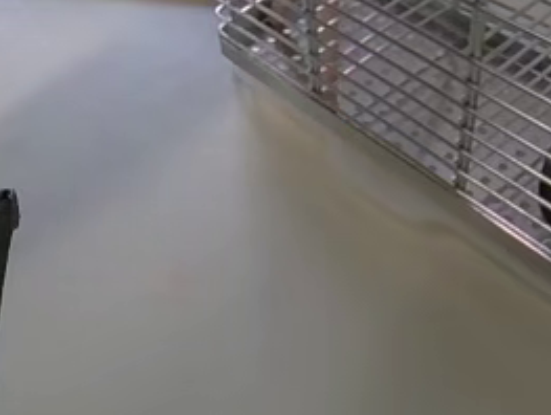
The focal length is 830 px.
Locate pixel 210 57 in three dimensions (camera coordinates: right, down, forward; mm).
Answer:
(-32, -73, 397)

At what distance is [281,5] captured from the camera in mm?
367

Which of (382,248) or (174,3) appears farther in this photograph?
(174,3)

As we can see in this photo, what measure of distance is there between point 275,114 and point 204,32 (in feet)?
0.239

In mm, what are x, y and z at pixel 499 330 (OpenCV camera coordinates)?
(73, 40, 286)

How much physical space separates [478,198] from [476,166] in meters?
0.013

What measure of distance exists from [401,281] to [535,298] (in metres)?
0.044

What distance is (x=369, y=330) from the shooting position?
0.954 ft

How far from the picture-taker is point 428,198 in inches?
12.82

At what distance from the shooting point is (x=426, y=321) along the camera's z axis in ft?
0.956

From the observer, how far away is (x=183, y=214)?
1.091 ft

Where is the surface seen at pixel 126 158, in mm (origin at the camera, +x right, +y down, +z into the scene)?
(-65, -22, 357)

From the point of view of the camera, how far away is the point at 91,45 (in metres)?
0.412

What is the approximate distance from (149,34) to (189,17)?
0.023 m

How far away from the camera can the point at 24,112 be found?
38.4cm

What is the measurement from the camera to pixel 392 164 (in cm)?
33.9

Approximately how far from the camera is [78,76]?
0.397 metres

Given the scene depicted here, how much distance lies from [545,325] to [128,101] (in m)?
0.203

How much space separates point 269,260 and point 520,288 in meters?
0.088
